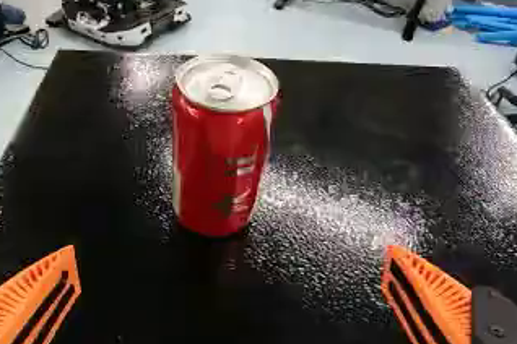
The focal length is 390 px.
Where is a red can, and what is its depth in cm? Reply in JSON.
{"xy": [225, 145], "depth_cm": 20.9}
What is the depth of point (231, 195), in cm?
23.7
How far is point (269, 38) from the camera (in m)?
2.337
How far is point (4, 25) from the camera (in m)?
1.941
